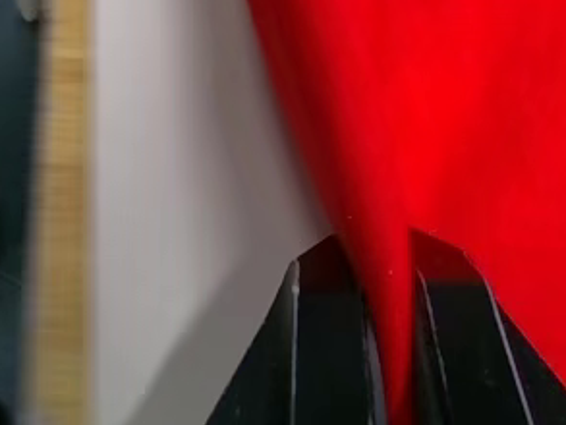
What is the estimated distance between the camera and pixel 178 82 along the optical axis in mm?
123

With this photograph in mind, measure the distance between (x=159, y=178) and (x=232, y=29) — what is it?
1.26 inches

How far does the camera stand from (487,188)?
0.110 metres

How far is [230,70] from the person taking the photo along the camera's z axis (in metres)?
0.125

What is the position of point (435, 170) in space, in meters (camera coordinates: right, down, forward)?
(0.022, -0.006, 0.109)

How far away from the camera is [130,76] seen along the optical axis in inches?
4.82

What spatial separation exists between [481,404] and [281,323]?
1.9 centimetres

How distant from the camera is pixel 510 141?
0.115m

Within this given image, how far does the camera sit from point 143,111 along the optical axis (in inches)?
4.70

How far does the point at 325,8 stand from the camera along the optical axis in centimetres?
10.8

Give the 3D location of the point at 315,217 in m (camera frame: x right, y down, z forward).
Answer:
(0.005, 0.001, 0.113)

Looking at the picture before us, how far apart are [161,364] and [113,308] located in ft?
0.033

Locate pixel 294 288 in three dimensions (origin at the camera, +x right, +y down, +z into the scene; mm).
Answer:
(1, 7, 74)

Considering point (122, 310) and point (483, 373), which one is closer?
point (483, 373)

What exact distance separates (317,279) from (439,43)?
0.061m

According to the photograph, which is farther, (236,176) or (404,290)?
(236,176)

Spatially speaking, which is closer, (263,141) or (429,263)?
(429,263)

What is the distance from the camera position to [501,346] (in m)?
0.068

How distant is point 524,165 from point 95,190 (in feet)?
0.209

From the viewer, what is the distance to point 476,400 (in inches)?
2.51
